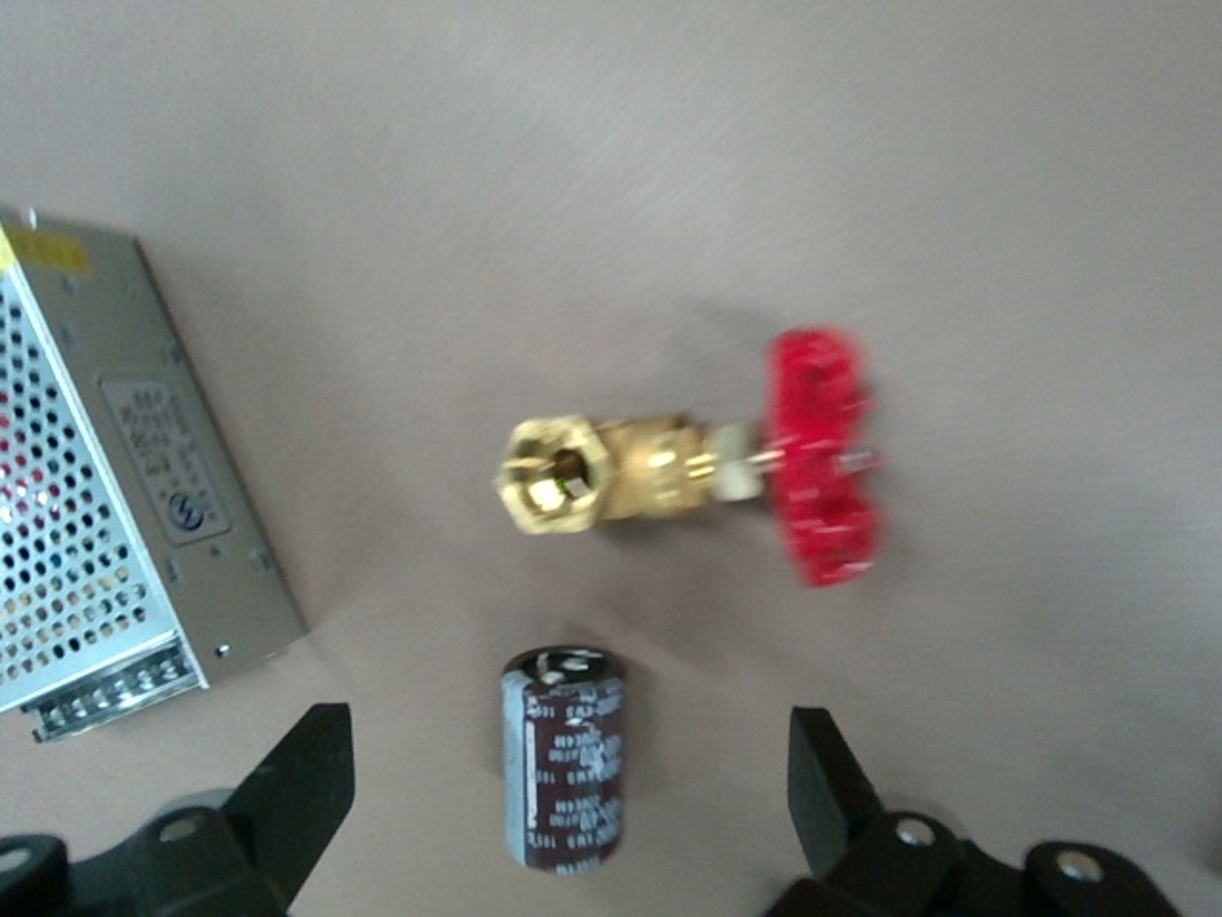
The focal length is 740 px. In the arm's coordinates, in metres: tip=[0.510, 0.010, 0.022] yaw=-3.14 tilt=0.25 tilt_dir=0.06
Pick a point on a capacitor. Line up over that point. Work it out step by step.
Capacitor: pixel (566, 788)
Going straight down, the gripper lands at: (584, 725)
Gap right in the image ≈ -0.004 m
Gap up in the image ≈ -0.015 m
Image right, in the arm's axes = (cos(yaw), sin(yaw)) = (cos(-3.14), sin(-3.14)) = (-1.000, -0.002)
Image up, in the arm's axes = (-sin(yaw), cos(yaw)) = (0.002, -1.000)
Move = gap right × image right + gap up × image up = -0.004 × (-1.000, -0.002) + (-0.015) × (0.002, -1.000) = (0.004, 0.015) m
New position = tip + move = (0.510, 0.010) + (0.004, 0.015) = (0.514, 0.025) m
Distance to move = √(0.004² + 0.015²) = 0.016 m
Lined up to begin with (within 0.02 m)? 0.016 < 0.02, so yes
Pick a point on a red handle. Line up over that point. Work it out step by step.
Red handle: pixel (818, 459)
Going straight down, the gripper lands at: (584, 725)
Gap right in the image ≈ 0.052 m
Gap up in the image ≈ 0.066 m
Image right, in the arm's axes = (cos(yaw), sin(yaw)) = (cos(-3.14), sin(-3.14)) = (-1.000, -0.002)
Image up, in the arm's axes = (-sin(yaw), cos(yaw)) = (0.002, -1.000)
Move = gap right × image right + gap up × image up = 0.052 × (-1.000, -0.002) + 0.066 × (0.002, -1.000) = (-0.052, -0.066) m
New position = tip + move = (0.510, 0.010) + (-0.052, -0.066) = (0.458, -0.056) m
Distance to move = √((-0.052)² + (-0.066)²) = 0.084 m
Lined up to begin with (within 0.02 m)? 0.084 ≥ 0.02, so no
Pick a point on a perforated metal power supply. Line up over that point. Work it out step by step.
Perforated metal power supply: pixel (105, 516)
Going straight down, the gripper lands at: (584, 725)
Gap right in the image ≈ -0.119 m
Gap up in the image ≈ 0.049 m
Image right, in the arm's axes = (cos(yaw), sin(yaw)) = (cos(-3.14), sin(-3.14)) = (-1.000, -0.002)
Image up, in the arm's axes = (-sin(yaw), cos(yaw)) = (0.002, -1.000)
Move = gap right × image right + gap up × image up = -0.119 × (-1.000, -0.002) + 0.049 × (0.002, -1.000) = (0.119, -0.049) m
New position = tip + move = (0.510, 0.010) + (0.119, -0.049) = (0.629, -0.039) m
Distance to move = √(0.119² + (-0.049)²) = 0.129 m
Lined up to begin with (within 0.02 m)? 0.129 ≥ 0.02, so no
